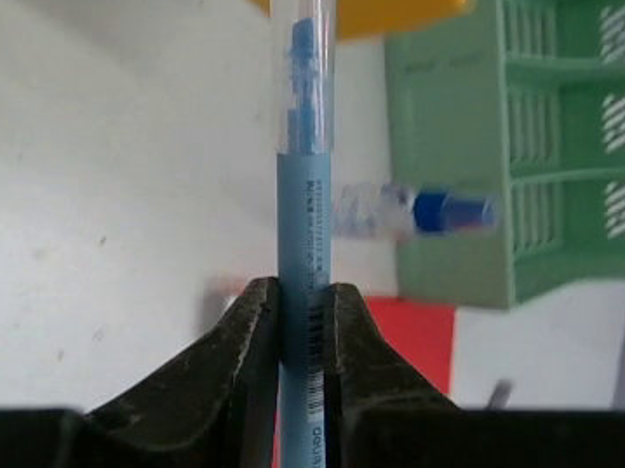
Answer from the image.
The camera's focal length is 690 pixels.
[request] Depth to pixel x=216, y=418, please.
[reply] Approx. 7.6 cm.
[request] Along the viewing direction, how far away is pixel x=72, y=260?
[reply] Approx. 31.8 cm.
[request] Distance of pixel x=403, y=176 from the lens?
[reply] Approx. 47.6 cm.
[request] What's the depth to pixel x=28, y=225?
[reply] Approx. 30.4 cm.
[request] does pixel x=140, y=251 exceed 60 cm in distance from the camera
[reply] No.
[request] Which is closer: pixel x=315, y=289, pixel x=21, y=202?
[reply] Pixel x=315, y=289.
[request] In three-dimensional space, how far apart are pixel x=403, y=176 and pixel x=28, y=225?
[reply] Approx. 25.8 cm.
